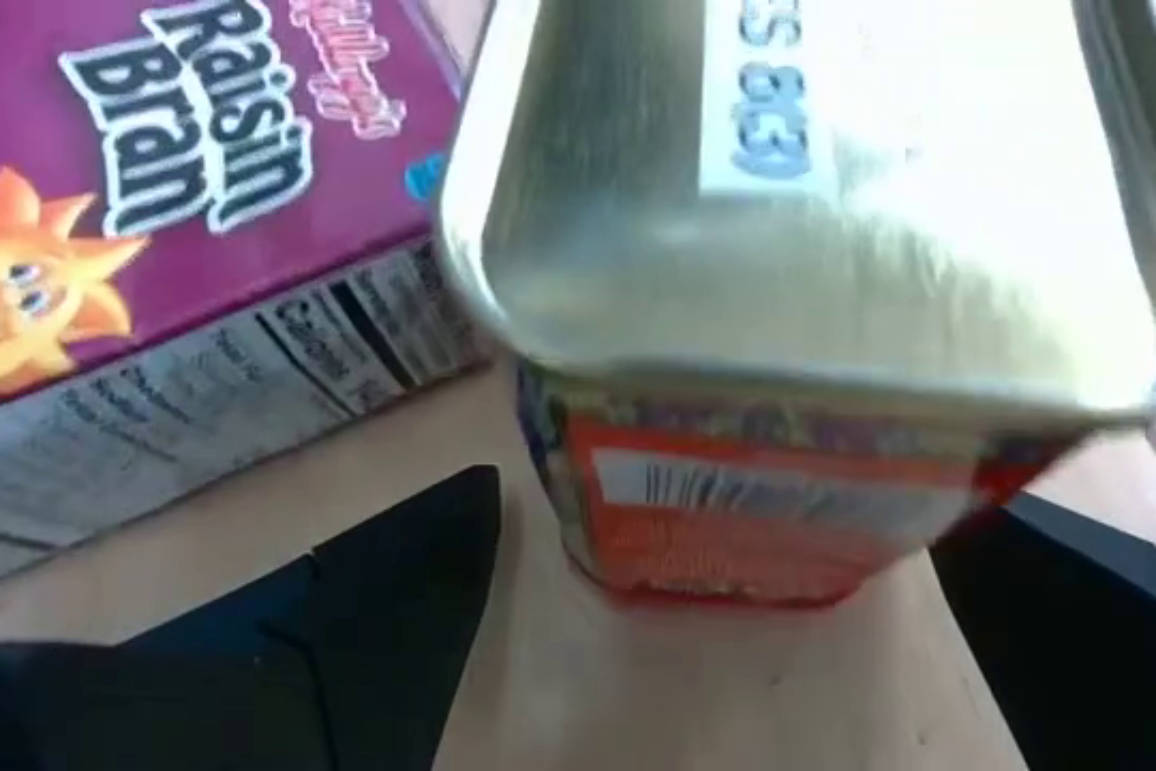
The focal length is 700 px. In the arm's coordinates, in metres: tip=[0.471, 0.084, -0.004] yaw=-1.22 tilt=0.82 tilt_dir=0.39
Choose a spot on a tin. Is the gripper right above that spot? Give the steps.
Tin: pixel (840, 279)
Spot straight below the gripper: (728, 499)
Offset right in the image ≈ 0.004 m
Offset up in the image ≈ -0.006 m (measured parallel to the ground, though from here the point appears above the landing spot)
Image right, in the arm's axes = (cos(yaw), sin(yaw)) = (cos(-1.22), sin(-1.22)) = (0.344, -0.939)
Image up, in the arm's axes = (-sin(yaw), cos(yaw)) = (0.939, 0.344)
Move = offset right × image right + offset up × image up = 0.004 × (0.344, -0.939) + (-0.006) × (0.939, 0.344) = (-0.004, -0.006) m
Target = tip + move = (0.471, 0.084) + (-0.004, -0.006) = (0.467, 0.078) m
Distance to move = √((-0.004)² + (-0.006)²) = 0.007 m
Lined up (within 0.02 m)? 0.007 < 0.02, so yes
